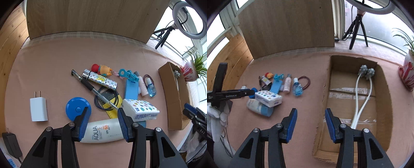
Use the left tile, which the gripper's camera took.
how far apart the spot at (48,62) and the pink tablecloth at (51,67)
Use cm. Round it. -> 2 cm
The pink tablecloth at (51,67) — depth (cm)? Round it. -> 16 cm
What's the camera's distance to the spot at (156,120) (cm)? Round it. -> 19 cm
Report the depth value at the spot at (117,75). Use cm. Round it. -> 20 cm
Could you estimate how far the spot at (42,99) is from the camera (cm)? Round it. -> 12 cm
